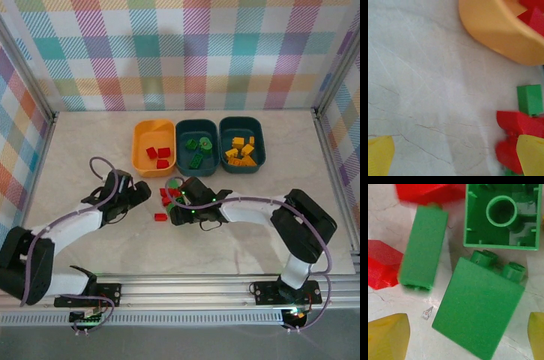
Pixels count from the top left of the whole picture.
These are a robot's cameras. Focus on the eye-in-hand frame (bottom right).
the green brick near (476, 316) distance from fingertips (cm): 1.0
